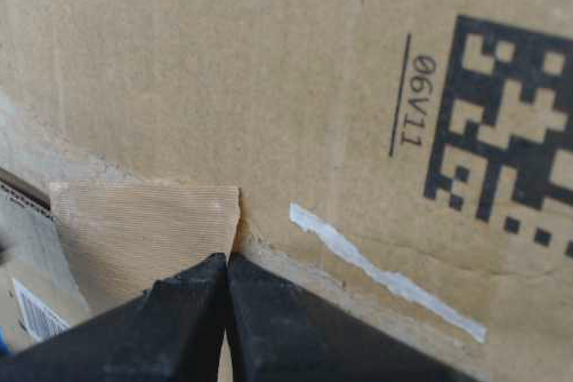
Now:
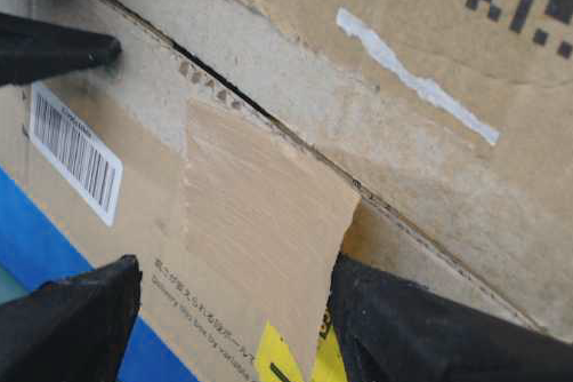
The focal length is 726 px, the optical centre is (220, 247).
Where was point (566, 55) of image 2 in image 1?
[545, 243]
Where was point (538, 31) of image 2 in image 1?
[507, 219]
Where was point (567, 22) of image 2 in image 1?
[539, 208]
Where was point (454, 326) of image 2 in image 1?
on the gripper
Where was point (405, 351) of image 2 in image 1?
on the gripper
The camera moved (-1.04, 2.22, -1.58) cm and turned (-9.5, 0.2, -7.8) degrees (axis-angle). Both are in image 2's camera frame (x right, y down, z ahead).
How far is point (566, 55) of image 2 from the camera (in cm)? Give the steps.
In image 1: (545, 243)
Lens distortion: small
Without the rotation = (545, 243) rotated by (9.5, -0.2, 7.8) degrees = (551, 167)
Shift in y = 167 - 55 = 112 px
Pixels from centre = 167 - 247 = -80 px
Depth = (focal length × move down - pixels from centre × move ahead) / shift = (726 × 2.22 - (-80) × (-1.58)) / 112 = (1611.72 - 126.4) / 112 = 1485.32 / 112 = 13.3 cm
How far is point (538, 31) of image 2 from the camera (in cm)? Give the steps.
In image 1: (507, 219)
Lens distortion: small
Without the rotation = (507, 219) rotated by (9.5, -0.2, 7.8) degrees = (518, 137)
Shift in y = 137 - 31 = 106 px
Pixels from centre = 137 - 247 = -110 px
Depth = (focal length × move down - pixels from centre × move ahead) / shift = (726 × 2.22 - (-110) × (-1.58)) / 106 = (1611.72 - 173.8) / 106 = 1437.92 / 106 = 13.6 cm
